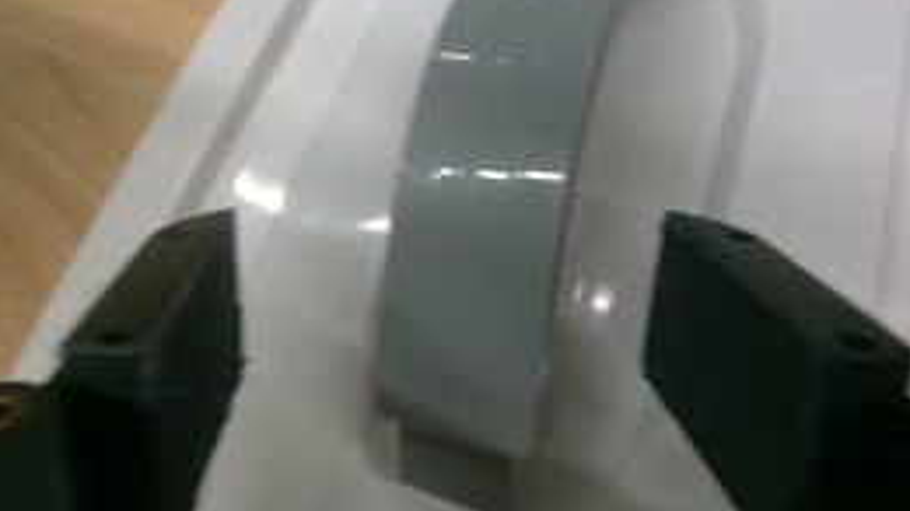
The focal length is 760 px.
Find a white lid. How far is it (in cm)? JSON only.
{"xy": [855, 40], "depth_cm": 14.9}
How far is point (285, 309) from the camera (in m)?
0.146
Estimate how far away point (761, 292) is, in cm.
7.7
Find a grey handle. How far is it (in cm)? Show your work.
Position in the image: (505, 236)
Endpoints: (403, 151), (567, 202)
Size in pixels = sqrt((567 - 403)^2 + (202 - 151)^2) = 172 px
True size ≈ 2.3 cm
Distance from the camera = focal length * true size / size in pixels = 760 * 2.3 / 172 = 10.2 cm
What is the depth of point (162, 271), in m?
0.082
